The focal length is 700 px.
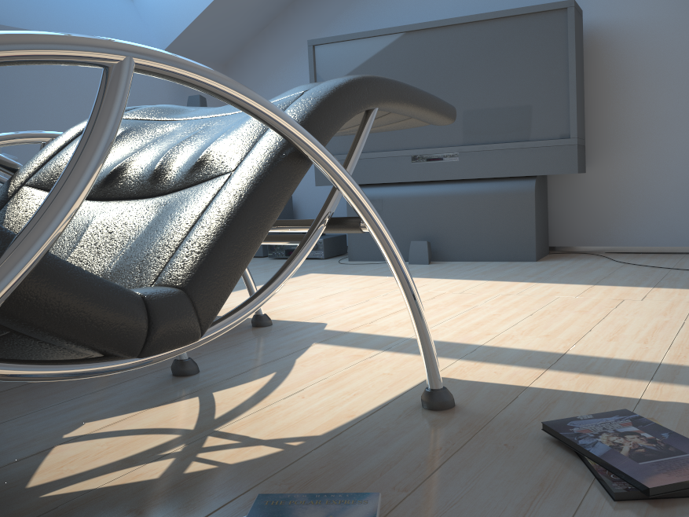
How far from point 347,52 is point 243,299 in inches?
79.0

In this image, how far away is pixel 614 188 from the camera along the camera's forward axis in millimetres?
4148

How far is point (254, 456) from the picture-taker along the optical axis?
1310 millimetres

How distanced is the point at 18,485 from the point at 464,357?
45.0 inches

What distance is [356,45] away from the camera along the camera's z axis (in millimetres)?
4390

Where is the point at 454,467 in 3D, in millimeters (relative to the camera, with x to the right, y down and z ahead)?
(191, 361, 1207)

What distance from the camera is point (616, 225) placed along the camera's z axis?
4166 millimetres

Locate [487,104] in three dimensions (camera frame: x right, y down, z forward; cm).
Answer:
(84, -90, 405)

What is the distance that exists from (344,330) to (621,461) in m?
1.35

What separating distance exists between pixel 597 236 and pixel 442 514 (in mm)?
3527

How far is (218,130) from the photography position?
133 centimetres

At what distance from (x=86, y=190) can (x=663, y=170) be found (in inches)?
154

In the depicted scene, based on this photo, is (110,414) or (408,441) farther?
(110,414)

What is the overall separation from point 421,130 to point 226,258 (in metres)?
3.41

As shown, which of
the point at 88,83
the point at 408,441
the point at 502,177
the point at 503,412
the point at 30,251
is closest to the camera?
the point at 30,251

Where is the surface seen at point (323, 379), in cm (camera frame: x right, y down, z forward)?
(-5, 31, 180)

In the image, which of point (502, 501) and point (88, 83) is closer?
point (502, 501)

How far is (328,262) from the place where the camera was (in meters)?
4.50

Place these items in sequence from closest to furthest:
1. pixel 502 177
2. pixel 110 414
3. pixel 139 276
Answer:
1. pixel 139 276
2. pixel 110 414
3. pixel 502 177

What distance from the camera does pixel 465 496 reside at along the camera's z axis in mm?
1095

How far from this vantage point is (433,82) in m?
4.19

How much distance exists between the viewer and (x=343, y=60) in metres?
4.44

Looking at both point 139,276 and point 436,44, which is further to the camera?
point 436,44
